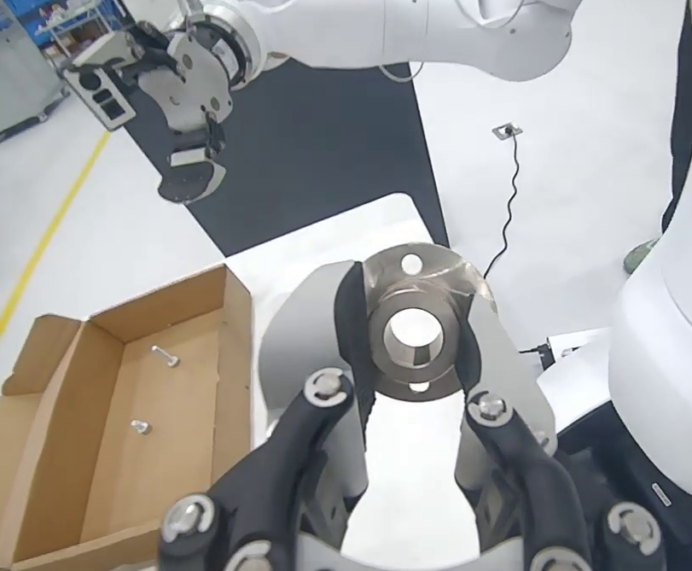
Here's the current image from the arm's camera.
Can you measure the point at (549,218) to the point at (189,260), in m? 1.664
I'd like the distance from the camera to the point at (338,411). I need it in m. 0.086
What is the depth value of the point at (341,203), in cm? 135.0
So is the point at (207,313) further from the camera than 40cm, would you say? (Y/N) Y
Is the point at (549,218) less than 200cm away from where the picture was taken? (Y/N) Y
